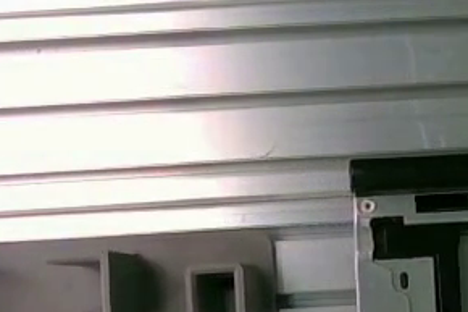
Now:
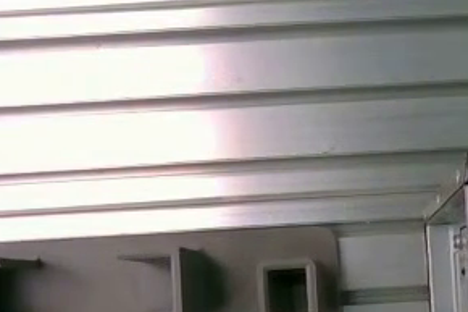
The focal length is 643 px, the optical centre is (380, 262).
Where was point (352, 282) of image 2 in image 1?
[288, 285]
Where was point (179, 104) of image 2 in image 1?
[118, 108]
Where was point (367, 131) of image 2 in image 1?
[303, 136]
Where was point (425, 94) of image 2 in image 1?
[362, 99]
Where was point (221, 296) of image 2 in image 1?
[157, 300]
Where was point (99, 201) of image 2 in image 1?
[38, 205]
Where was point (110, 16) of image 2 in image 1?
[50, 22]
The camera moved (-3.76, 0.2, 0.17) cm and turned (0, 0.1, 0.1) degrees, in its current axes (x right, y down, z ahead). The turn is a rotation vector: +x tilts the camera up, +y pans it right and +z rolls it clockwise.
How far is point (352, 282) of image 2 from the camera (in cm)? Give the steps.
In image 1: (288, 285)
Lens distortion: small
Without the rotation = (288, 285) rotated by (0, -0.1, -0.1) degrees = (287, 285)
Parallax in x = 287 - 352 = -65 px
Pixels from centre = 287 - 380 = -93 px
Depth = (focal length * move right - pixels from centre * move ahead) / parallax = (643 * (-3.76) - (-93) * 0.17) / (-65) = (-2417.68 - (-15.81)) / (-65) = -2401.87 / (-65) = 37.0 cm
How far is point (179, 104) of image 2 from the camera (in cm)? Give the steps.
In image 1: (118, 108)
Lens distortion: small
Without the rotation = (118, 108) rotated by (0, -0.1, -0.1) degrees = (116, 108)
Parallax in x = 116 - 179 = -63 px
Pixels from centre = 116 - 380 = -264 px
Depth = (focal length * move right - pixels from centre * move ahead) / parallax = (643 * (-3.76) - (-264) * 0.17) / (-63) = (-2417.68 - (-44.88)) / (-63) = -2372.8 / (-63) = 37.7 cm
